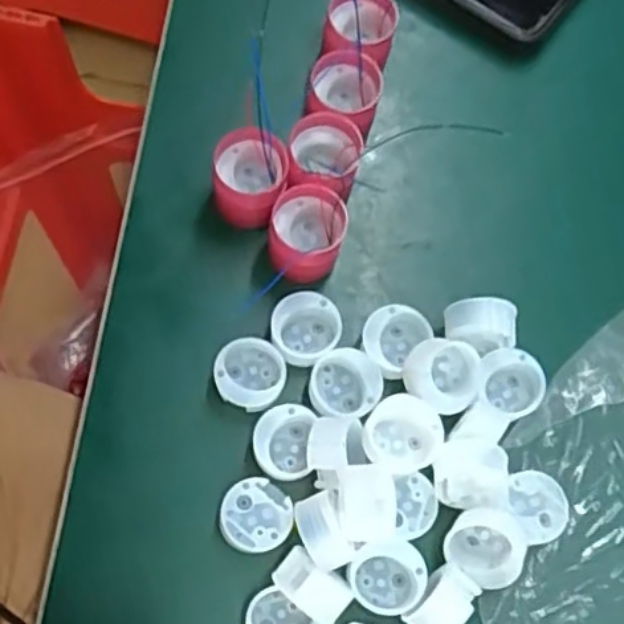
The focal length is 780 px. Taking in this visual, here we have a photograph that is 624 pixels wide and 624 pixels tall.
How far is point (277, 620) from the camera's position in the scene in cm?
27.1

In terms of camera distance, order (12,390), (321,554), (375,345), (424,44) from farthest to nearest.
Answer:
(12,390) → (424,44) → (375,345) → (321,554)

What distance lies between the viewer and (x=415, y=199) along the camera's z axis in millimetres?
345

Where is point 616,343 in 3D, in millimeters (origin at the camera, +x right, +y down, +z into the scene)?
(122, 14, 325)

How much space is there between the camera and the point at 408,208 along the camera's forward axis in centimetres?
34.3

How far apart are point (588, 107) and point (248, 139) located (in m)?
0.63

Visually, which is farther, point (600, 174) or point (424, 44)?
point (600, 174)

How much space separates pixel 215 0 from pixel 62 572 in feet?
0.88

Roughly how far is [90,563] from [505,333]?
0.586 feet

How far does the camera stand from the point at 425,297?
0.34 m

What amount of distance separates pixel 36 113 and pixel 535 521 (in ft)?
2.08

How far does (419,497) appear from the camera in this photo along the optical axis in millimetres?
285

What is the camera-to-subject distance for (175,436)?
292mm

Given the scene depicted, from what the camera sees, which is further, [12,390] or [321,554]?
[12,390]

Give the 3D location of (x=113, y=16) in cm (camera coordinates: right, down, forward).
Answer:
(-28.9, -42.5, 114.3)

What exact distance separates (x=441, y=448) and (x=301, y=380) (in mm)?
63

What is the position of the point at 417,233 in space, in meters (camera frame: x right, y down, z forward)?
(0.044, -0.033, 0.339)

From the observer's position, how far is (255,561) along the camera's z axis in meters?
0.28

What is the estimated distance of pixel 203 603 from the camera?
0.28 metres

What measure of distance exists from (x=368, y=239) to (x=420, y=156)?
48 millimetres

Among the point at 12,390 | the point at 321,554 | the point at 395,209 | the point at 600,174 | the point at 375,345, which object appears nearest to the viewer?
the point at 321,554

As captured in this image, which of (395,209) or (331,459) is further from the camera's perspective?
(395,209)

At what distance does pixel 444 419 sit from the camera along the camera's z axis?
0.29 meters
